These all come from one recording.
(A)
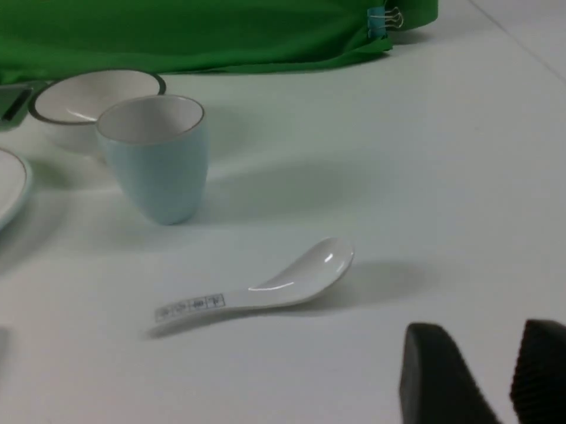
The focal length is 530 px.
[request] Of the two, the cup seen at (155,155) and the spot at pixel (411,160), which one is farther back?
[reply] The spot at pixel (411,160), I'd say.
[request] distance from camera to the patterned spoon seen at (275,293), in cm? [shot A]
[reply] The patterned spoon seen at (275,293) sits about 31.9 cm away.
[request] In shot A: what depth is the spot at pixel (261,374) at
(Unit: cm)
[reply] 28.2 cm or so.
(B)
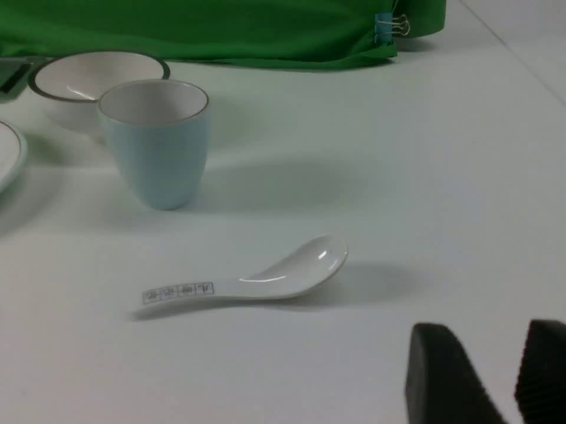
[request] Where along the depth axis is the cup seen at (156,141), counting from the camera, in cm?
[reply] Somewhere near 34.1 cm.
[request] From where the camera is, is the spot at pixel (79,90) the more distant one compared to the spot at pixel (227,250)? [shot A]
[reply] yes
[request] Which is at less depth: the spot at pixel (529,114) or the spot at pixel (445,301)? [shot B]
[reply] It's the spot at pixel (445,301).
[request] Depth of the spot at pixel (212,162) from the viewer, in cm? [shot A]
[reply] Estimated at 46.0 cm.
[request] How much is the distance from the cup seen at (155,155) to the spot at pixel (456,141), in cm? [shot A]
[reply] Best guess: 26.3 cm.
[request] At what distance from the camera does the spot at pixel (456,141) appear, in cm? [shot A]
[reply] The camera is 46.4 cm from the spot at pixel (456,141).
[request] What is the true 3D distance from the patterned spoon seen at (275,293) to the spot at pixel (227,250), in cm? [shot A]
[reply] About 6.1 cm.
